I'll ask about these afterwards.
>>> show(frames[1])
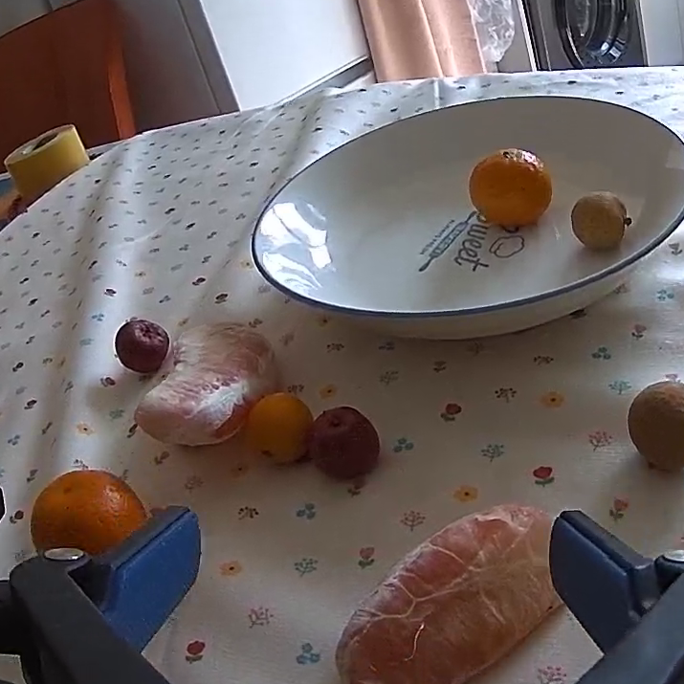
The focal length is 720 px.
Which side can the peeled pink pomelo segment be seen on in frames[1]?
Right
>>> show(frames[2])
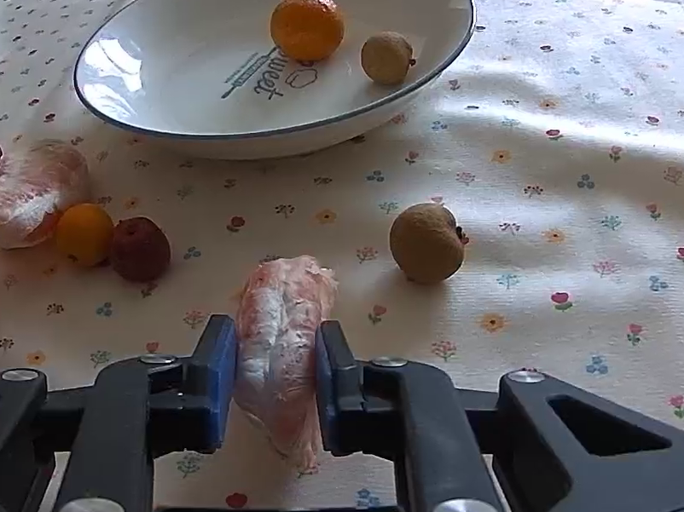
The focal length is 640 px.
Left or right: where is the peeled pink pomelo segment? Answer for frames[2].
Left
